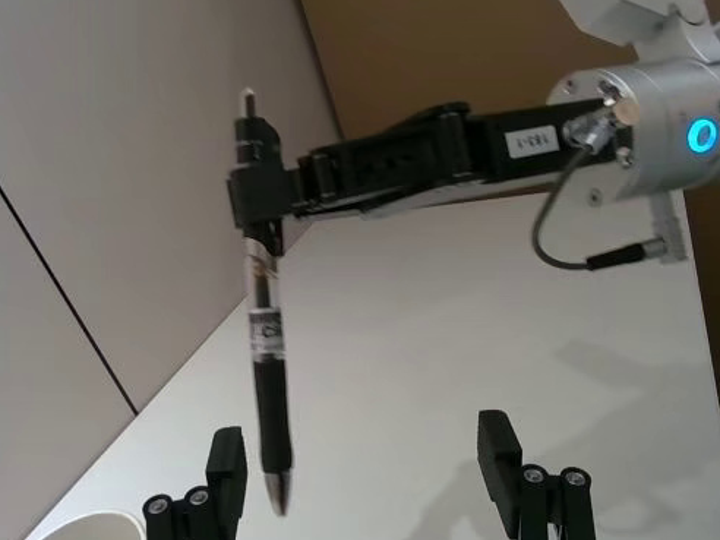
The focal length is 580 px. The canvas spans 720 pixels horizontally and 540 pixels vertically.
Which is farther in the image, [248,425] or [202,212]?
[202,212]

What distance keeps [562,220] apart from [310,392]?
38.0 centimetres

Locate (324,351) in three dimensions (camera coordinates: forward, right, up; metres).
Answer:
(0.591, -0.037, -0.083)

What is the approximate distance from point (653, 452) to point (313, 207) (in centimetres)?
32.2

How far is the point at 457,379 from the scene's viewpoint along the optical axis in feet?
1.637

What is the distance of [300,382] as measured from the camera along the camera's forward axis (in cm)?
55.2

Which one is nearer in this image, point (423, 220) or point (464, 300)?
point (464, 300)

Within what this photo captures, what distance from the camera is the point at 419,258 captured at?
0.721m

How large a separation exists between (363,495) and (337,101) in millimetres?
660

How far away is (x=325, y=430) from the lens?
0.485 m

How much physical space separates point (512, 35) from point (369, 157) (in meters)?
0.679

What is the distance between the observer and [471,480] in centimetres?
40.2

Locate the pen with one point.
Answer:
[265, 363]

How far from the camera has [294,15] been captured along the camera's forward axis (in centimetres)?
85.8

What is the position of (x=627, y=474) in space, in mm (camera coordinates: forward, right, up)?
(374, 169, -129)

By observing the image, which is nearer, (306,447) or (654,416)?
(654,416)

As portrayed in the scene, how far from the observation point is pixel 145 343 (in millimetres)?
599

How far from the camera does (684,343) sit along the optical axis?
18.23 inches
